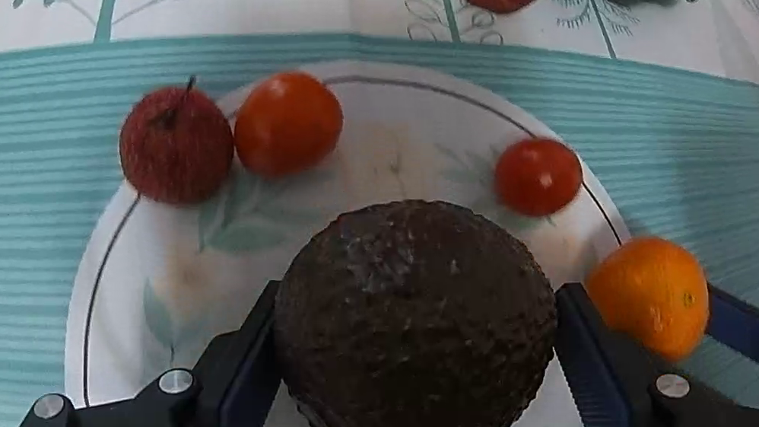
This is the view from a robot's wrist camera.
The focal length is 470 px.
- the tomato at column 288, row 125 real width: 0.030 meters
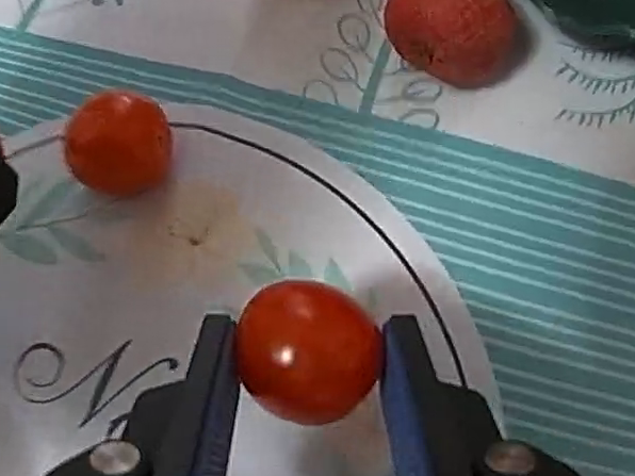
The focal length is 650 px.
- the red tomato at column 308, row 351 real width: 0.027 meters
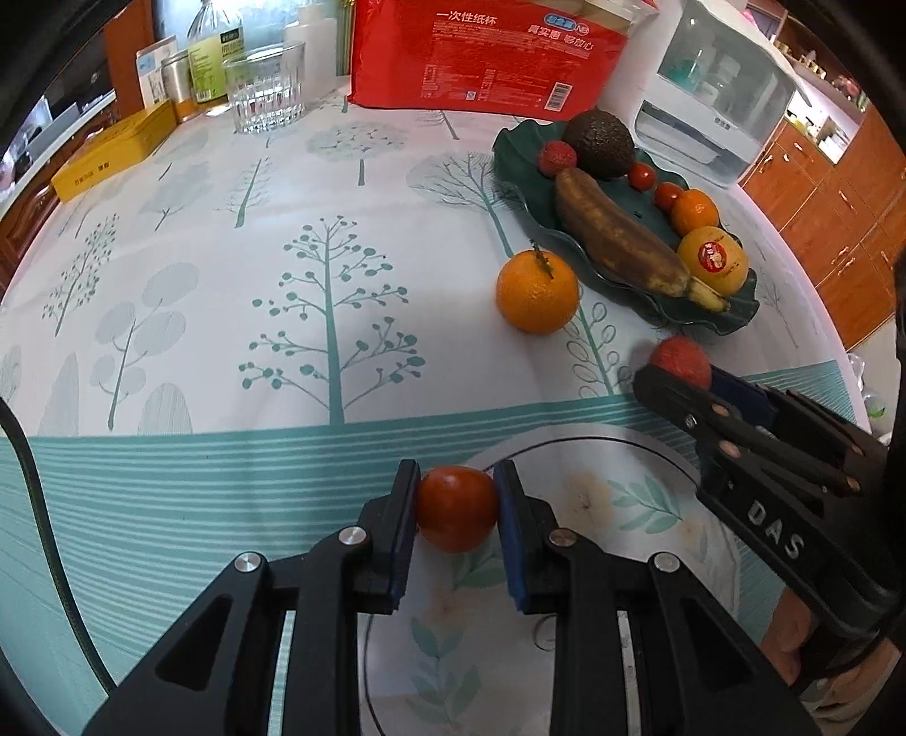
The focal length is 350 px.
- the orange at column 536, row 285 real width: 0.038 meters
